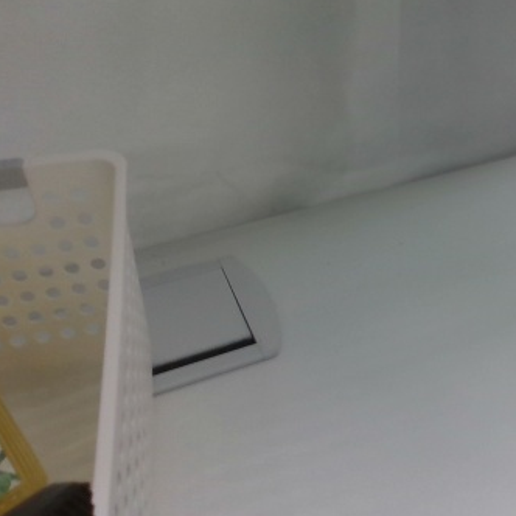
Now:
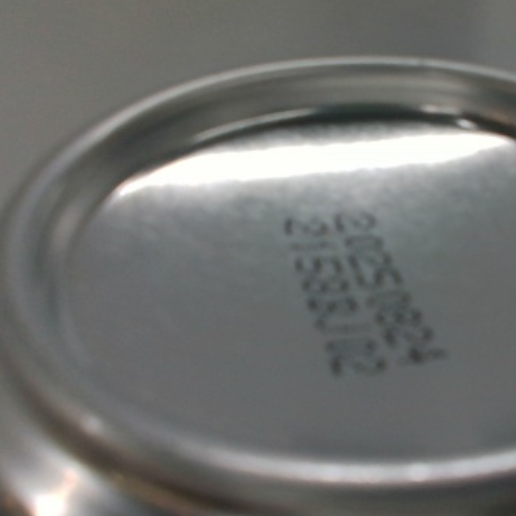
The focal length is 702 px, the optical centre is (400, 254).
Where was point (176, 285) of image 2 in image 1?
out of view
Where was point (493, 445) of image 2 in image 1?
out of view
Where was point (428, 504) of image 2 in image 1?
out of view
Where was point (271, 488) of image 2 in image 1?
out of view
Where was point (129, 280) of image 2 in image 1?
out of view
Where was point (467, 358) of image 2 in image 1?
out of view
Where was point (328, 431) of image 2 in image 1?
out of view
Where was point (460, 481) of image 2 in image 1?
out of view
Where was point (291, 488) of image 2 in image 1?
out of view
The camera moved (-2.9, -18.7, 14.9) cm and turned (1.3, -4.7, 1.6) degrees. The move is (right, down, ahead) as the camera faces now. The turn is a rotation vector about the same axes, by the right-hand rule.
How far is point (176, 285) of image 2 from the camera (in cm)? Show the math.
Same point in image 1: out of view, so can't triangulate
Estimated depth ≈ 21.5 cm
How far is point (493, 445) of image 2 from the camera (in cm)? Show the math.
Same point in image 1: out of view, so can't triangulate
Estimated depth ≈ 18.6 cm
